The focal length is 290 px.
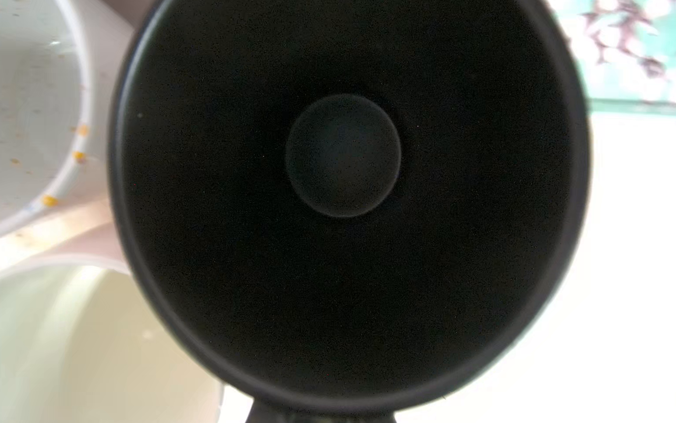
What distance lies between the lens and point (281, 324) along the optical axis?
8.1cm

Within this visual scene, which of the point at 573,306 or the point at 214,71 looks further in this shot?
the point at 573,306

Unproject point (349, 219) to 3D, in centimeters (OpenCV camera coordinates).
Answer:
(0.5, 0.3, 15.2)

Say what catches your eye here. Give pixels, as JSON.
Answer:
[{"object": "black mug", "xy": [344, 156]}]

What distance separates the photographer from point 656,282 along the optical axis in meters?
0.266

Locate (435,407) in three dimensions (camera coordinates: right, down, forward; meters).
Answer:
(0.072, 0.138, 0.246)

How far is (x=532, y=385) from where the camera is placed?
0.262 metres

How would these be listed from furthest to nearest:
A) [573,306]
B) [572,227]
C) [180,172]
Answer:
1. [573,306]
2. [180,172]
3. [572,227]

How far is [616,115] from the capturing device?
226 millimetres

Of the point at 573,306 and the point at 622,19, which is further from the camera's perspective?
the point at 573,306

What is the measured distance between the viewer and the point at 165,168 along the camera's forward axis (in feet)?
0.233

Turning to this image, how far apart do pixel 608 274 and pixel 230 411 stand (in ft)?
0.992

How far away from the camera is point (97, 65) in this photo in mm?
75

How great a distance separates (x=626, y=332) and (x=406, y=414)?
0.192m

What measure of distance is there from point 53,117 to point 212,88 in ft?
0.457

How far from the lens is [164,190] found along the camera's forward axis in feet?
0.232

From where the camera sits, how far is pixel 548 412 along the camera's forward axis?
27.1 cm

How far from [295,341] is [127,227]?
0.152 feet
